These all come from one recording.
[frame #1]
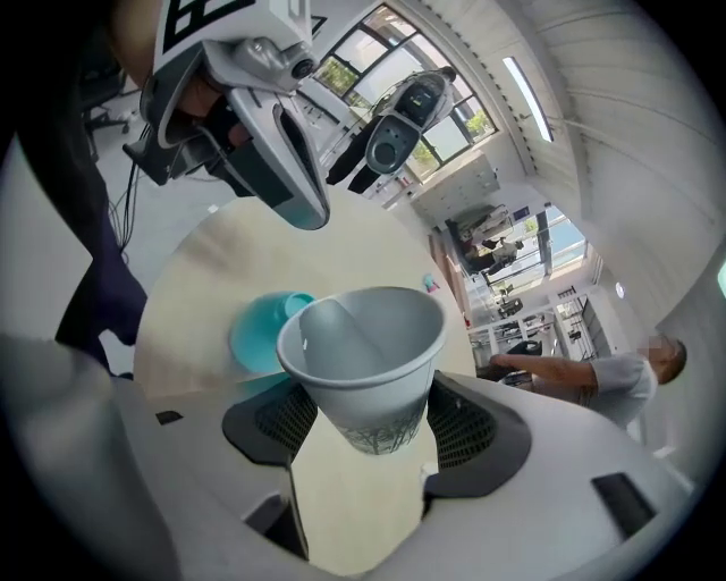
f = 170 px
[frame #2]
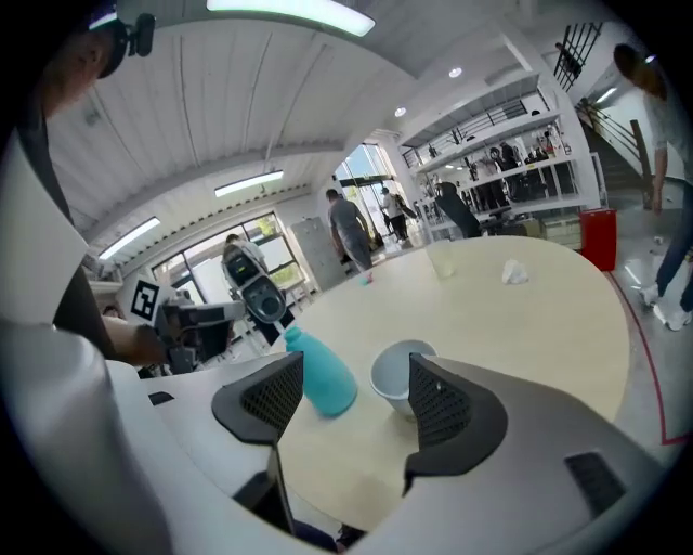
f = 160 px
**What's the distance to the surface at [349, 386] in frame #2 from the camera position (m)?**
0.22 metres

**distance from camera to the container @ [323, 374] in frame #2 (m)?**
0.20 metres

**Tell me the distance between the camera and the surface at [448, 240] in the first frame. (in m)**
3.90 metres

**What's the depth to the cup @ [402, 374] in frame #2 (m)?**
0.17 metres

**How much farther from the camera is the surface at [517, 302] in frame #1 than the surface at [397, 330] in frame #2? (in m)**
5.28 metres

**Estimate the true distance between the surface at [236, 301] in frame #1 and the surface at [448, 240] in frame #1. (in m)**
4.42 metres

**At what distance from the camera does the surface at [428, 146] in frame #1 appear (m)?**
3.02 metres

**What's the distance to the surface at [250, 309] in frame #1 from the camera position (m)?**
0.15 metres

